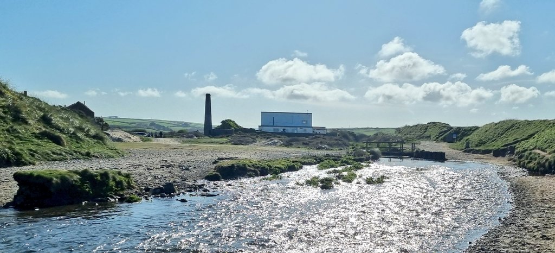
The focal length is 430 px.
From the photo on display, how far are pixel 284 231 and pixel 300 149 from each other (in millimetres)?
54511

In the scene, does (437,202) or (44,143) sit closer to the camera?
(437,202)

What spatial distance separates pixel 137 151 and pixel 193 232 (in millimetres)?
33643

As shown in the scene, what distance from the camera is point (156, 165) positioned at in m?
35.2

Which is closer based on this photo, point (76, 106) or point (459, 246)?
point (459, 246)

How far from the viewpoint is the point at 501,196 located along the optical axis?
26516mm

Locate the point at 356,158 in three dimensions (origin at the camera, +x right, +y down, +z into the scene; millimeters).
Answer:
(10116, 4067, 54812)

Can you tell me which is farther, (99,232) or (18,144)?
(18,144)

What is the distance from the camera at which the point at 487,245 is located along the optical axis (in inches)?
585

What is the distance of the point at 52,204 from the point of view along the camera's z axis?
2034 centimetres

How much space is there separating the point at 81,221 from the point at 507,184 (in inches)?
1164

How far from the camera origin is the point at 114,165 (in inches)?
1268

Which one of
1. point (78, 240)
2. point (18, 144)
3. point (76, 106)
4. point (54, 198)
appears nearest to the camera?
point (78, 240)

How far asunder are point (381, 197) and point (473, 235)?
31.4 feet

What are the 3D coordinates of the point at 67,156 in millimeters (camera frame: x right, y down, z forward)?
(-16697, 2348, 33969)

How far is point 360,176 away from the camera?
37.0m

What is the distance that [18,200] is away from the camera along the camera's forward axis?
1967 centimetres

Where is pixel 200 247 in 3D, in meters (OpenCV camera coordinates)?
(-2.70, 4.22, 14.95)

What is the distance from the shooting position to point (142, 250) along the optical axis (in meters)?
14.5

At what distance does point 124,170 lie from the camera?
2962 cm

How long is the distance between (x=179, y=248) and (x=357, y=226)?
7758mm

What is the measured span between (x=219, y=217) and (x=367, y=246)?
7263mm

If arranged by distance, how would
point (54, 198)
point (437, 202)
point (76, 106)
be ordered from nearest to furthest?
point (54, 198), point (437, 202), point (76, 106)
